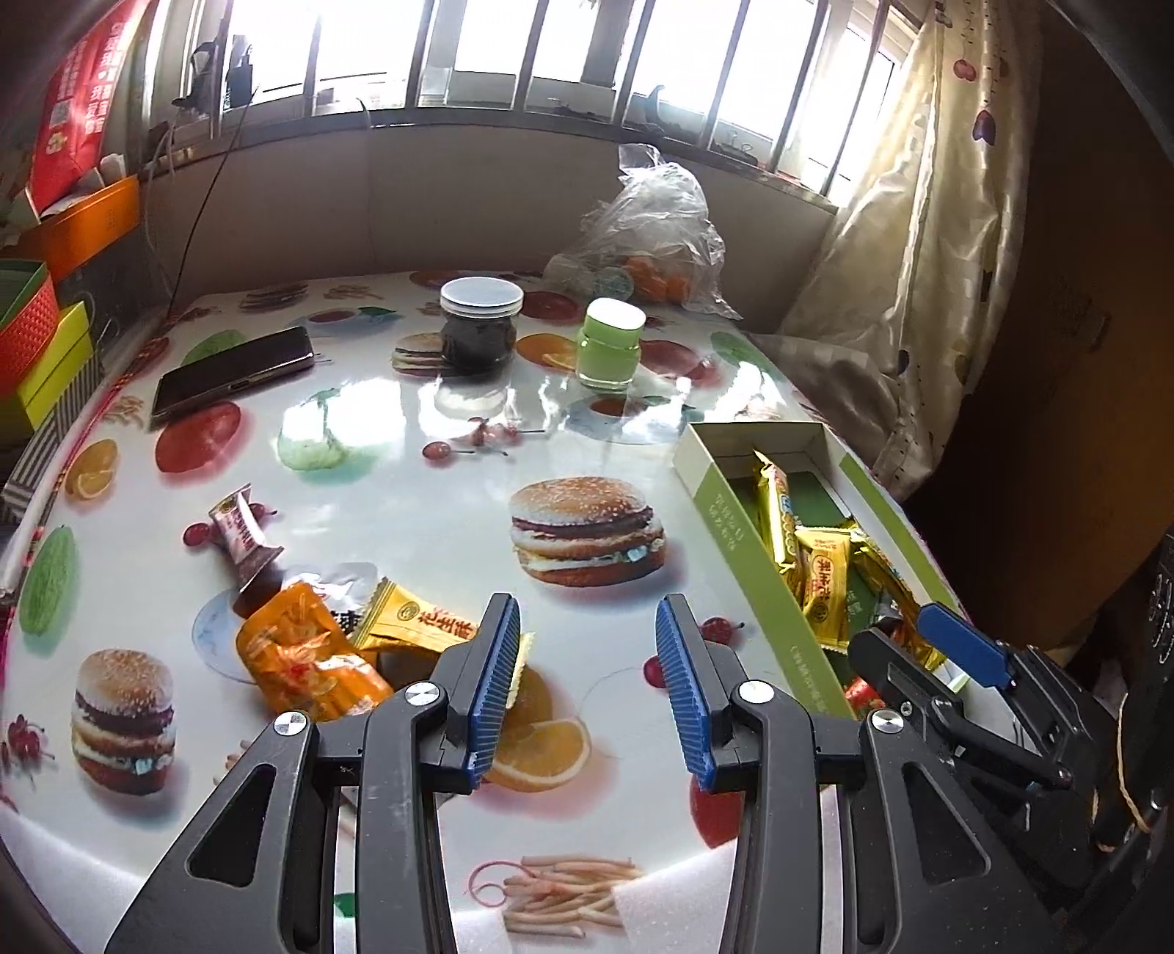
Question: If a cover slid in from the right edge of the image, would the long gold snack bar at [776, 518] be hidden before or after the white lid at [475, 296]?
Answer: before

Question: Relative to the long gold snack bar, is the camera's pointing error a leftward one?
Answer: yes

